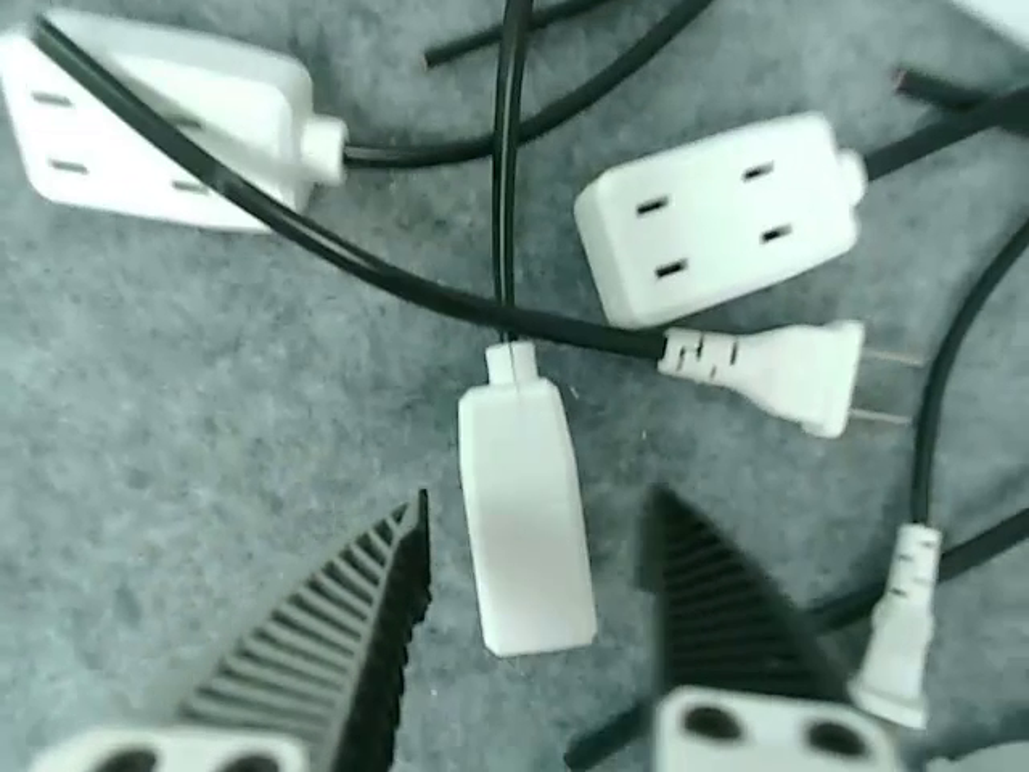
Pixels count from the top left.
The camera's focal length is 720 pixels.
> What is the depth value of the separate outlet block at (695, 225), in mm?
Roughly 136 mm
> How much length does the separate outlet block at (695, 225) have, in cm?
Roughly 5 cm
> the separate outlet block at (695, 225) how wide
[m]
Roughly 0.03 m
